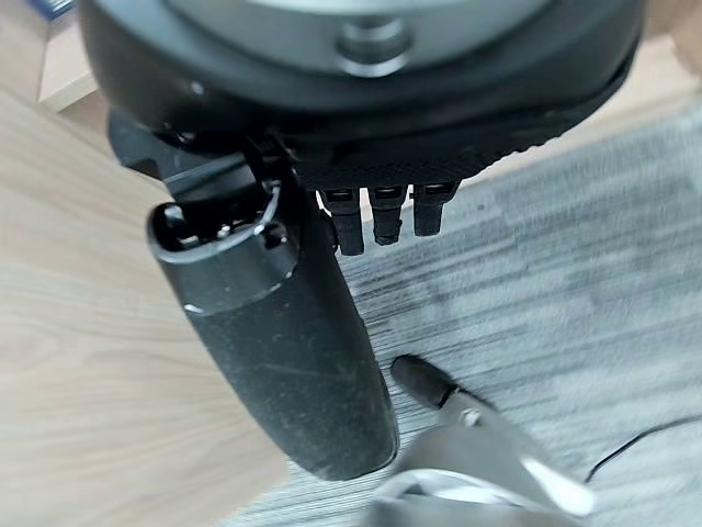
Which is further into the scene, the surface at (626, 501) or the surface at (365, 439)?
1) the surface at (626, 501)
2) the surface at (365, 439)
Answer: 1)
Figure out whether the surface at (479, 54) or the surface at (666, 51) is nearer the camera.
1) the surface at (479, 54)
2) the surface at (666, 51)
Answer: 1)
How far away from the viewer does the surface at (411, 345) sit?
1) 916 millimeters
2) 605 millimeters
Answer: 2)
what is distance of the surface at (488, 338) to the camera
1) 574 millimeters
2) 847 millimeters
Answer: 1)
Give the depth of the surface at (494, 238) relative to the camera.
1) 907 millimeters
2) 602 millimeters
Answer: 2)
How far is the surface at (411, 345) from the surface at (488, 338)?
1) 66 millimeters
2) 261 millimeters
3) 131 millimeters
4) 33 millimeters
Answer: 3)
